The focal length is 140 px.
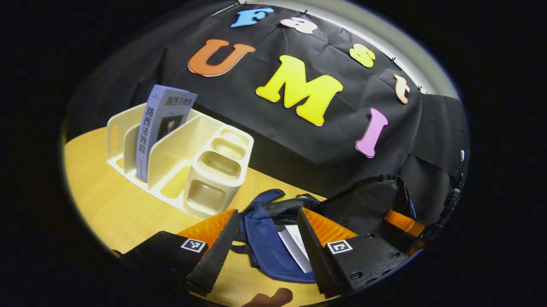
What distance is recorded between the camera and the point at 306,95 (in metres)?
0.559

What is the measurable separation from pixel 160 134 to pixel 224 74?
0.467m

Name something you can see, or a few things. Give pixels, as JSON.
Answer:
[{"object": "light wooden tabletop", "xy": [111, 204]}]

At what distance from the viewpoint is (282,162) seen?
24.92 inches

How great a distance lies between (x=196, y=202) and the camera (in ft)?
0.726

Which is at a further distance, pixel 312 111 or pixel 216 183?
pixel 312 111

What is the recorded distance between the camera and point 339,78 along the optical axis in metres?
0.535

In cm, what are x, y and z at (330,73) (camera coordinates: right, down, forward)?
(29.6, -47.9, 52.7)

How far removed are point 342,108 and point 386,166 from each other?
0.429 m

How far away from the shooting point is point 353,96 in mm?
561

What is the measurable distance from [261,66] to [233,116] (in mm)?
318

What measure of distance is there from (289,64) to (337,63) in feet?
0.927

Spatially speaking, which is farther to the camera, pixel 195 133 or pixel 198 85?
pixel 198 85

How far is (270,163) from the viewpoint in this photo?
635mm

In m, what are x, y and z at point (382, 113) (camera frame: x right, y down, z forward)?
(0.607, -0.266, 0.528)

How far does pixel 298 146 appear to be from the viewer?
61.3cm

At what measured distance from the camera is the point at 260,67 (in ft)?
1.699

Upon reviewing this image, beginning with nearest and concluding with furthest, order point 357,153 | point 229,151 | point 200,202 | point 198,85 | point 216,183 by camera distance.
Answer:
point 216,183
point 200,202
point 229,151
point 198,85
point 357,153
